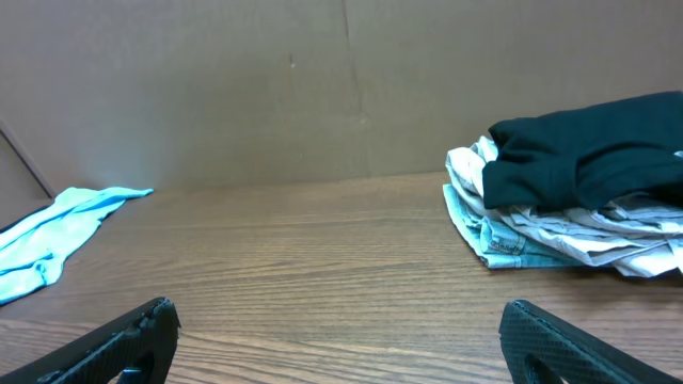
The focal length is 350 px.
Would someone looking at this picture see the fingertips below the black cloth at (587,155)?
yes
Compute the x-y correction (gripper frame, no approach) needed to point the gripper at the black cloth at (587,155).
219 mm right and 26 mm down
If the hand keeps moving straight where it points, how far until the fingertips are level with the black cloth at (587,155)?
roughly 219 mm
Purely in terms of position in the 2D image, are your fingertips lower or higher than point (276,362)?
higher
